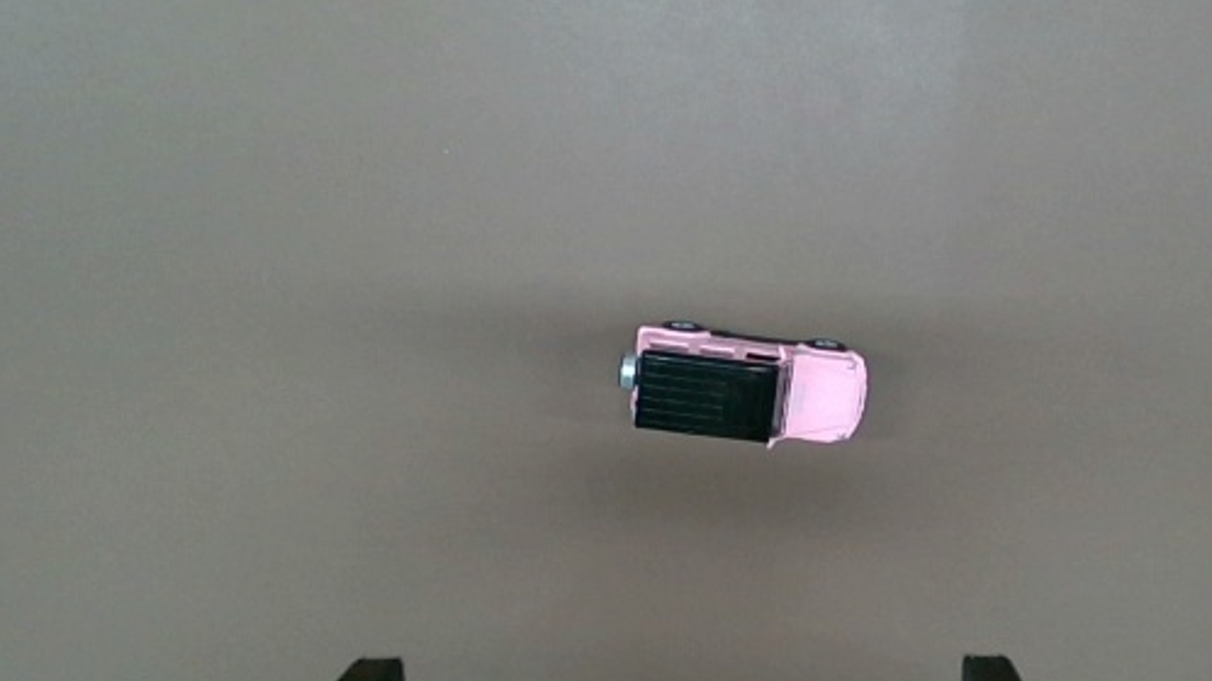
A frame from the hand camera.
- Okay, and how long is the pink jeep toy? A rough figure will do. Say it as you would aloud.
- Thirteen centimetres
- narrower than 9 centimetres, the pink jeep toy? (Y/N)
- Y
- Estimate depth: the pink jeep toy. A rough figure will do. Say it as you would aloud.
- Forty-eight centimetres
